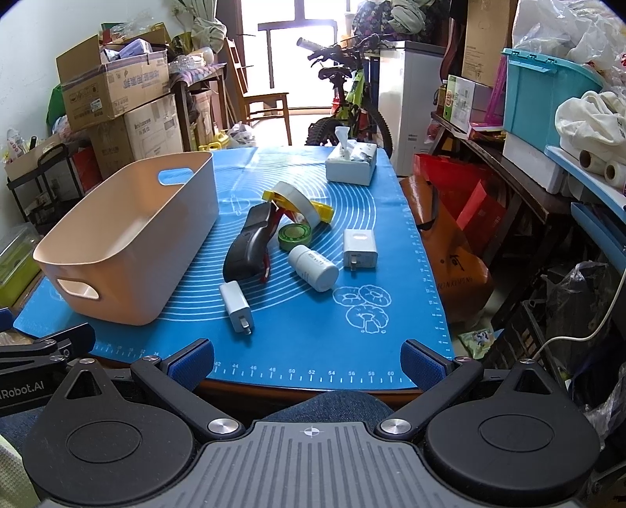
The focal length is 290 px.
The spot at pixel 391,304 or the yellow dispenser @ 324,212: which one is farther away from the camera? The yellow dispenser @ 324,212 is the more distant one.
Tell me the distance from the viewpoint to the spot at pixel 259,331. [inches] 12 inches from the camera.
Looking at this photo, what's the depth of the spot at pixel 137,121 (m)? The depth is 0.92 meters.
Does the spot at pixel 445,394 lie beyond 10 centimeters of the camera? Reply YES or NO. NO
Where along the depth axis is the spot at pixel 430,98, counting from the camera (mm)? About 1249 millimeters from the camera.
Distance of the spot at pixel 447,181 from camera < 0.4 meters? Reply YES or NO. NO
